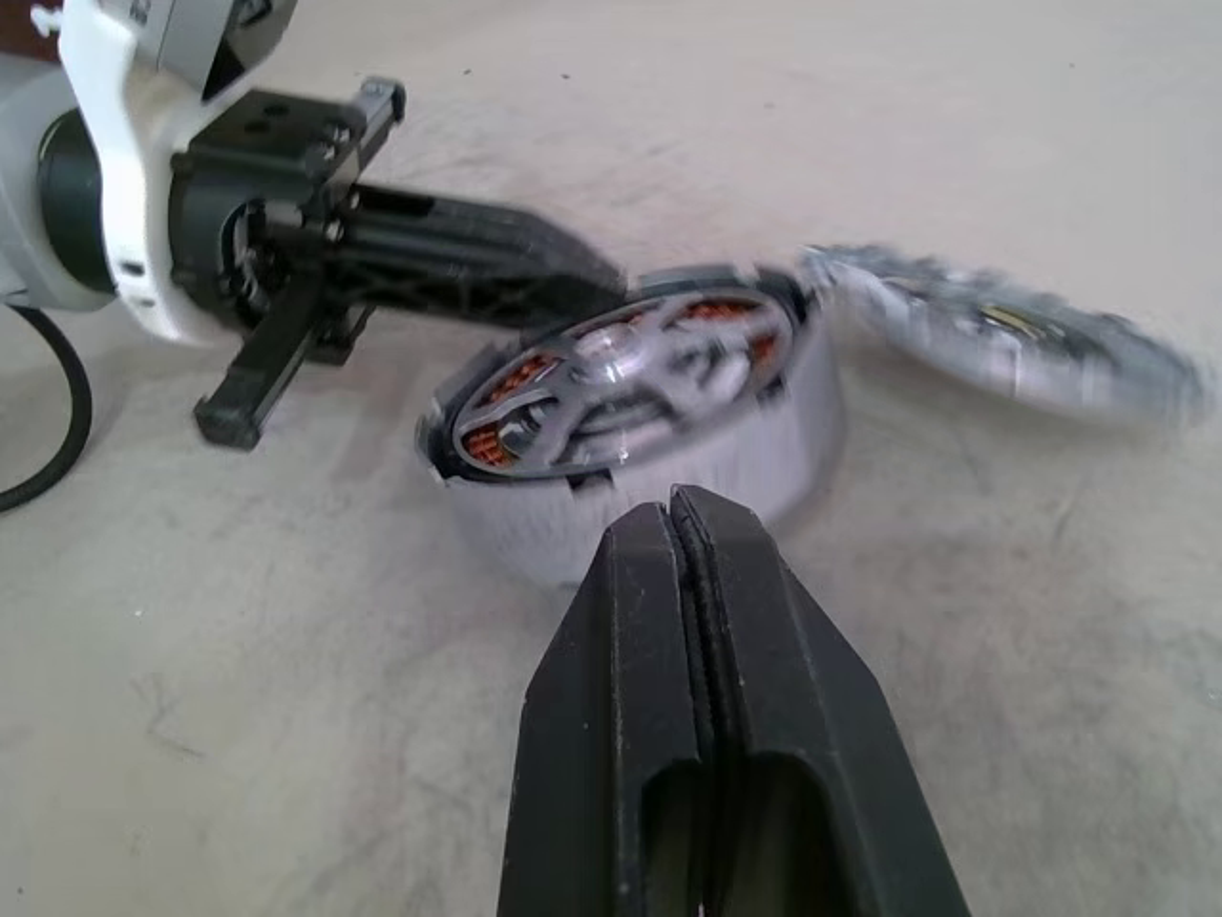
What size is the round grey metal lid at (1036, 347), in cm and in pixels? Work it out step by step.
Real size ≈ 9.5 cm
Opposite edges: (805, 266), (1208, 408)
Size in pixels = √((1208 − 805)² + (408 − 266)²) = 427 px
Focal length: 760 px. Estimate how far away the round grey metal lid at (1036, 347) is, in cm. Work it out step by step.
Distance = focal length × real size ÷ size in pixels = 760 × 9.5 ÷ 427 = 16.9 cm
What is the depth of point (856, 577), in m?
0.16
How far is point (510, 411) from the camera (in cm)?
17.2
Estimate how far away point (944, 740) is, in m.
0.13
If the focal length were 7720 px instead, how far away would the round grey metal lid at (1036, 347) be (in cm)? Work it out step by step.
Distance = focal length × real size ÷ size in pixels = 7720 × 9.5 ÷ 427 = 171.8 cm
